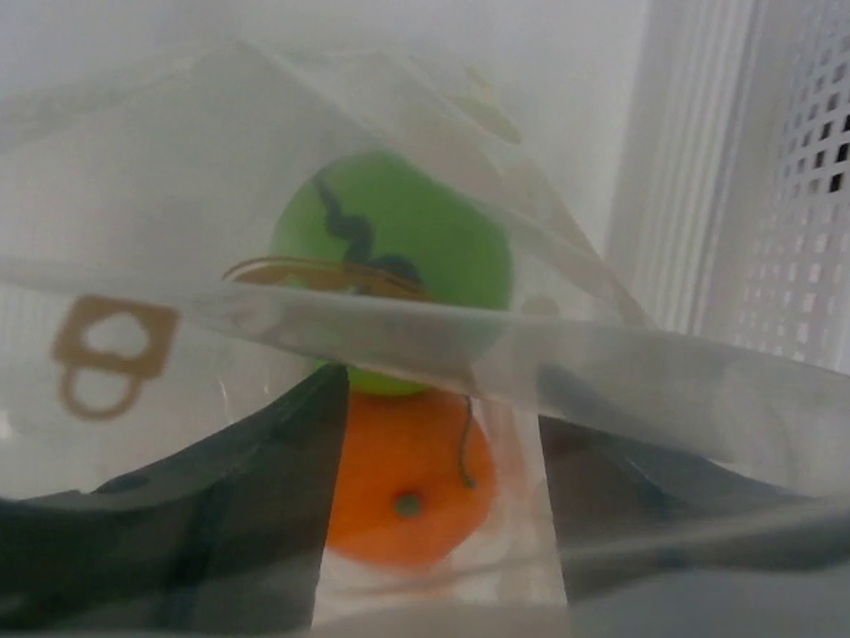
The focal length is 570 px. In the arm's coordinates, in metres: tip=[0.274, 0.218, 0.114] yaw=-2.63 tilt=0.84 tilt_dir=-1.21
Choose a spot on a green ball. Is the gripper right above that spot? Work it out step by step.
Green ball: pixel (370, 211)
Where the gripper would land: (408, 334)
Error right in the image ≈ -0.015 m
Error up in the image ≈ 0.051 m
Image right, in the arm's axes = (cos(yaw), sin(yaw)) = (cos(-2.63), sin(-2.63)) = (-0.872, -0.490)
Image up, in the arm's axes = (-sin(yaw), cos(yaw)) = (0.490, -0.872)
Move = error right · image right + error up · image up = -0.015 · (-0.872, -0.490) + 0.051 · (0.490, -0.872) = (0.038, -0.037) m
Goal = tip + move = (0.274, 0.218) + (0.038, -0.037) = (0.312, 0.181) m
Distance to move = √(0.038² + (-0.037)²) = 0.053 m
Lined up (within 0.02 m)? 0.053 ≥ 0.02, so no
